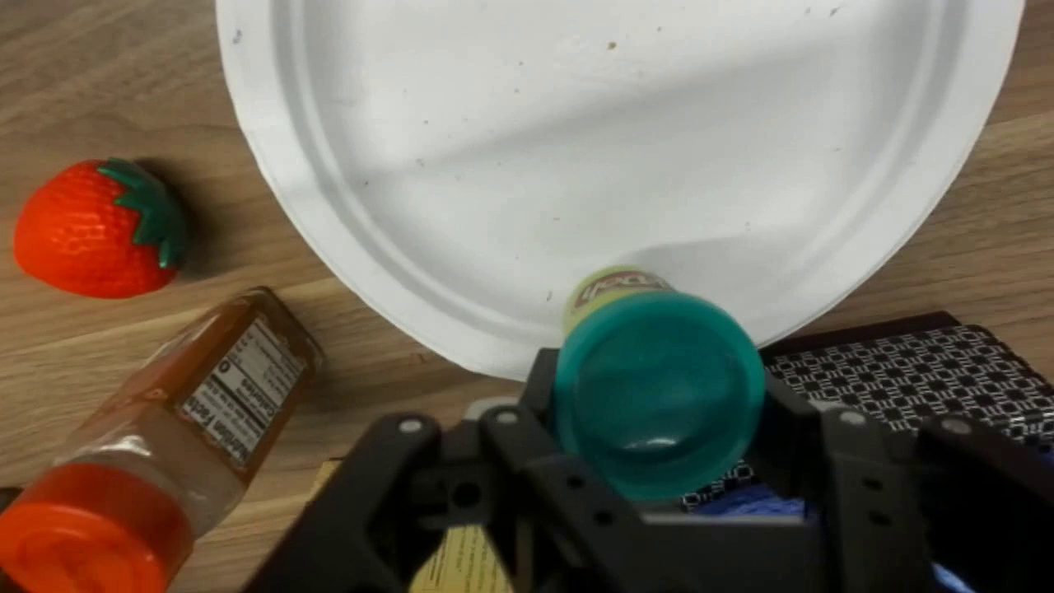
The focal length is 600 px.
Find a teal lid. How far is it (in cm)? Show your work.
Location: (660, 371)
Endpoints: (553, 395), (763, 395)
Apparent size = 763 - 553 = 210 px
True size ~ 5.0 cm
Distance from the camera = focal length * true size / apparent size = 600 * 5.0 / 210 = 14.3 cm
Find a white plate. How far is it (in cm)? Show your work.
Location: (506, 145)
Endpoints: (272, 189), (945, 189)
Apparent size = 945 - 272 = 673 px
True size ~ 20.7 cm
Distance from the camera = focal length * true size / apparent size = 600 * 20.7 / 673 = 18.5 cm
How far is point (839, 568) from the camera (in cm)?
7.7
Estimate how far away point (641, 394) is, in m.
0.151
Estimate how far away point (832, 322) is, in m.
0.230
